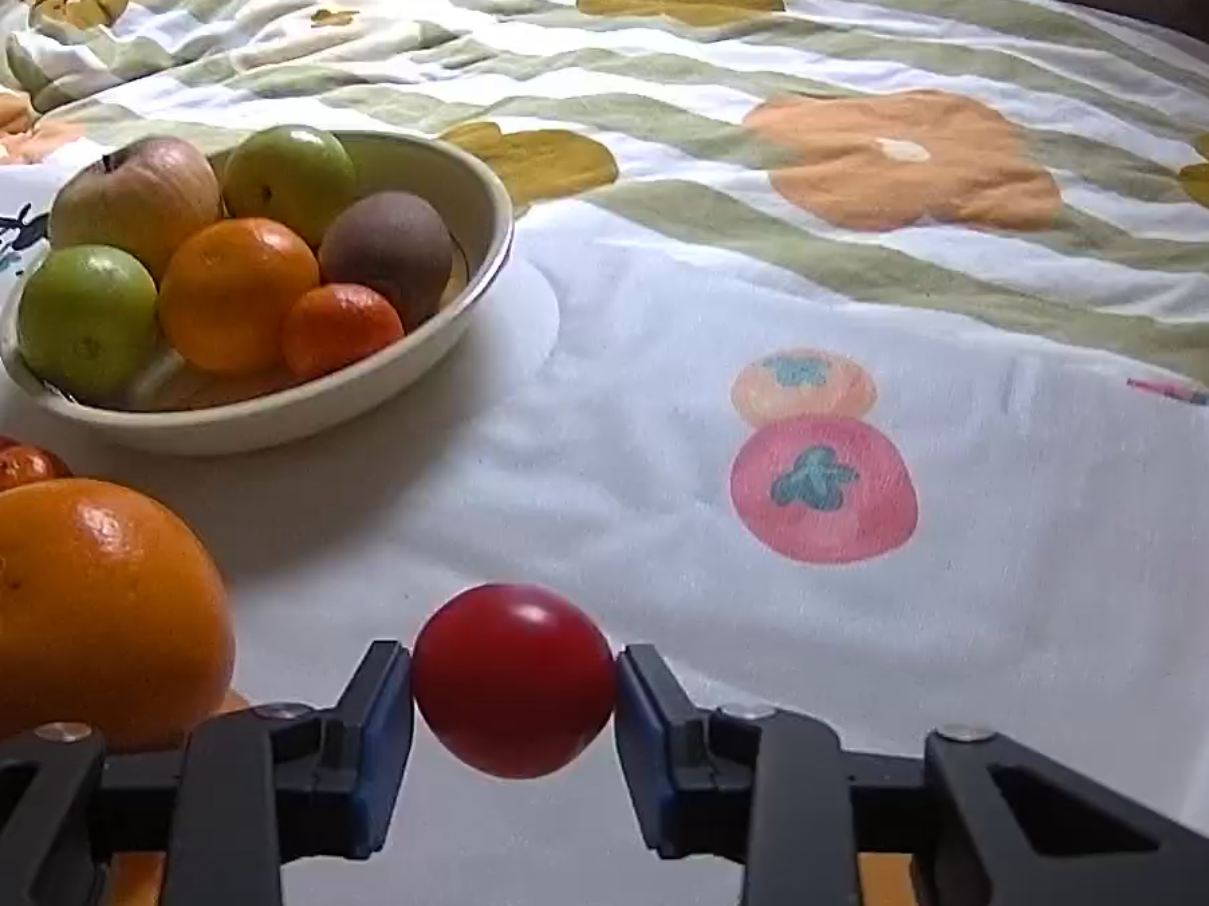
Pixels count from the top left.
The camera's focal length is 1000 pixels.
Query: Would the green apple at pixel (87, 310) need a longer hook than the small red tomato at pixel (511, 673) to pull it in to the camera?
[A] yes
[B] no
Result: A
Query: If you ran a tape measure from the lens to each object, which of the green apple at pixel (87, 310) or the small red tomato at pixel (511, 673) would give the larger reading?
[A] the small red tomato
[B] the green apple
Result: B
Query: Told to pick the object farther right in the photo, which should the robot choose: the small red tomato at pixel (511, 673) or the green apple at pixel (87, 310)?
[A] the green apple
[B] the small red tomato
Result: B
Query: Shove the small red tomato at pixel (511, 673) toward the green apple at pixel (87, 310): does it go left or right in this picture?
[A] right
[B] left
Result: B
